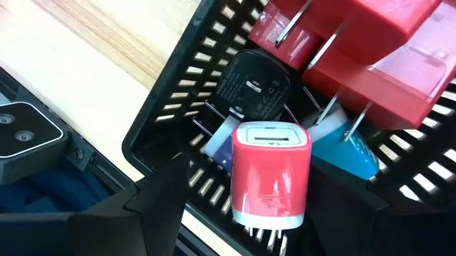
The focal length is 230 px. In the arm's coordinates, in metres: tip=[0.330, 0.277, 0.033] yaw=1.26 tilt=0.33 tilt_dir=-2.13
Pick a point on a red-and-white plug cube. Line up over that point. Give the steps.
Red-and-white plug cube: pixel (271, 173)
Where the gripper would land: (250, 167)
Gap right in the image ~ 0.012 m
Gap up in the image ~ 0.010 m, ignoring height (the point only appears below the landing spot because of the viewpoint)
Image right, in the arm's axes = (cos(yaw), sin(yaw)) = (cos(1.26), sin(1.26)) = (0.306, 0.952)
Image up, in the arm's axes = (-sin(yaw), cos(yaw)) = (-0.952, 0.306)
Move = gap right * image right + gap up * image up = 0.012 * (0.306, 0.952) + 0.010 * (-0.952, 0.306) = (-0.006, 0.014) m
Goal = tip + move = (0.330, 0.277) + (-0.006, 0.014) = (0.324, 0.291) m
Length of the move = sqrt((-0.006)**2 + 0.014**2) = 0.015 m
Lined up before moving (within 0.02 m)? 0.015 < 0.02, so yes
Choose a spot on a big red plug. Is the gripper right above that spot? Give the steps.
Big red plug: pixel (356, 49)
Where the gripper would land: (250, 167)
Gap right in the image ~ 0.037 m
Gap up in the image ~ 0.052 m
Image right, in the arm's axes = (cos(yaw), sin(yaw)) = (cos(1.26), sin(1.26)) = (0.306, 0.952)
Image up, in the arm's axes = (-sin(yaw), cos(yaw)) = (-0.952, 0.306)
Move = gap right * image right + gap up * image up = 0.037 * (0.306, 0.952) + 0.052 * (-0.952, 0.306) = (-0.038, 0.051) m
Goal = tip + move = (0.330, 0.277) + (-0.038, 0.051) = (0.292, 0.328) m
Length of the move = sqrt((-0.038)**2 + 0.051**2) = 0.064 m
Lined up (within 0.02 m)? 0.064 >= 0.02, so no
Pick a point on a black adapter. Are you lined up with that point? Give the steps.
Black adapter: pixel (254, 89)
Where the gripper would land: (250, 167)
Gap right in the image ~ -0.001 m
Gap up in the image ~ 0.035 m
Image right, in the arm's axes = (cos(yaw), sin(yaw)) = (cos(1.26), sin(1.26)) = (0.306, 0.952)
Image up, in the arm's axes = (-sin(yaw), cos(yaw)) = (-0.952, 0.306)
Move = gap right * image right + gap up * image up = -0.001 * (0.306, 0.952) + 0.035 * (-0.952, 0.306) = (-0.034, 0.010) m
Goal = tip + move = (0.330, 0.277) + (-0.034, 0.010) = (0.296, 0.287) m
Length of the move = sqrt((-0.034)**2 + 0.010**2) = 0.035 m
Lined up (within 0.02 m)? 0.035 >= 0.02, so no
